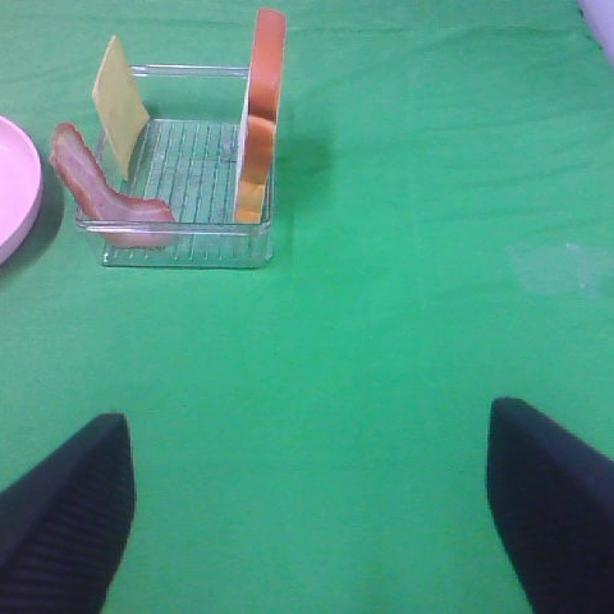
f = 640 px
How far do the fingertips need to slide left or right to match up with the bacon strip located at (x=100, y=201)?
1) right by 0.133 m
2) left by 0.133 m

2

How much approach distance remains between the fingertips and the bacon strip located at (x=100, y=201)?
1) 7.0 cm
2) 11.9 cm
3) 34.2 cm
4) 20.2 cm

3

